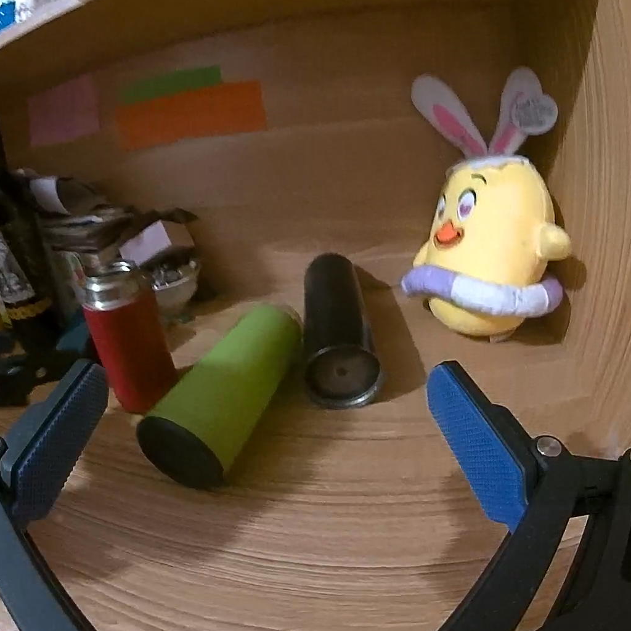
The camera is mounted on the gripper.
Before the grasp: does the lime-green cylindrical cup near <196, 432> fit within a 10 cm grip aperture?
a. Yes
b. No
a.
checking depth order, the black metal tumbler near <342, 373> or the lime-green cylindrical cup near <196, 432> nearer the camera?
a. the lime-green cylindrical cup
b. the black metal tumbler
a.
